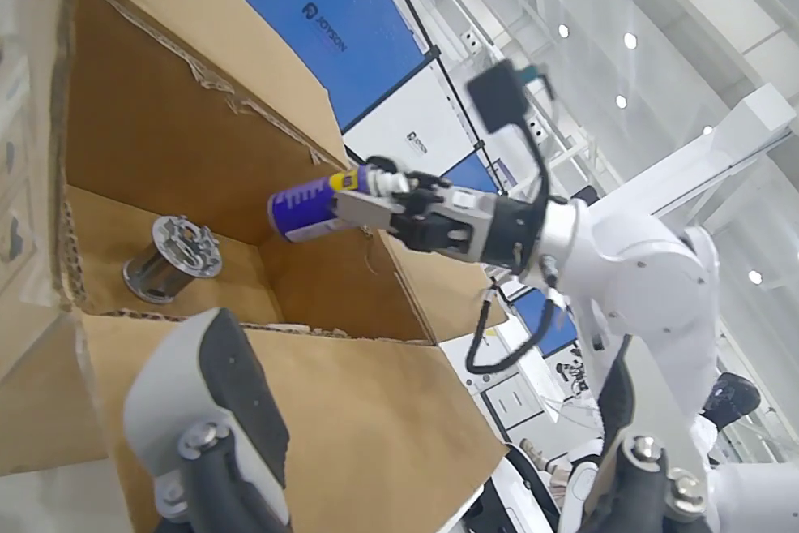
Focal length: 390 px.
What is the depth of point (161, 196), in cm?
35.4
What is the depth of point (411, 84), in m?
3.045
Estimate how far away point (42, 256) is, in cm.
11.3
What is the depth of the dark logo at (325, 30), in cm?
226.3
